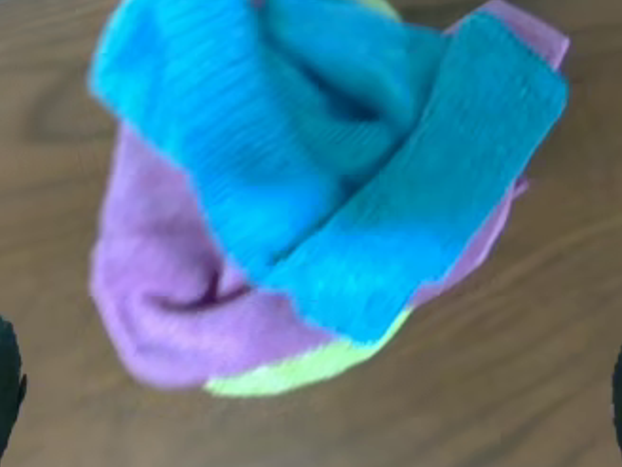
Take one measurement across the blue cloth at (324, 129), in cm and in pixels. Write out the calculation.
Actual size ≈ 15.6 cm
Opposite edges: (112, 19), (485, 214)
Apparent size = √((485 − 112)² + (214 − 19)²) = 421 px
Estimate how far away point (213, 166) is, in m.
0.207
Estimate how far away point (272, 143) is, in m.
0.200
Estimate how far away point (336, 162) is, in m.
0.201
